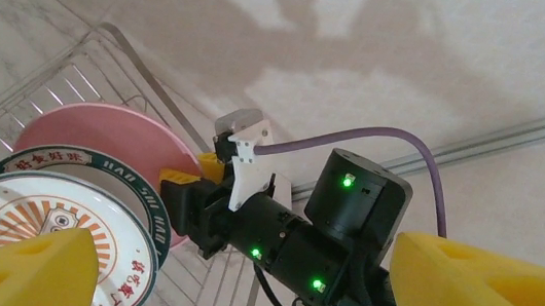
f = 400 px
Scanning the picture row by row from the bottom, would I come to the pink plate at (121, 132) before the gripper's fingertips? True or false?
false
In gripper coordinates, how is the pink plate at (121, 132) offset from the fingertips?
116mm to the left / 118mm down / 254mm forward
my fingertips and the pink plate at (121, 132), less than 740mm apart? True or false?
true
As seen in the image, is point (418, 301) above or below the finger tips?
below
